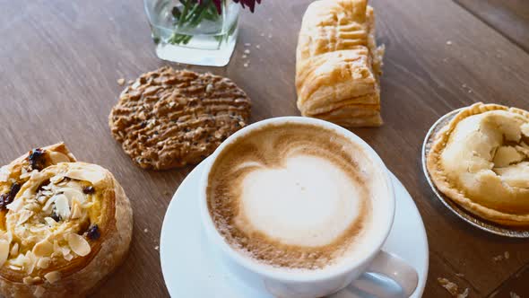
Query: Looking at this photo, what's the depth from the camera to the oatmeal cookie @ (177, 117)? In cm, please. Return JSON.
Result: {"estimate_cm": 47.3}
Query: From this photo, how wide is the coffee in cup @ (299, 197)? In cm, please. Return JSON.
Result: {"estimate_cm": 9.6}
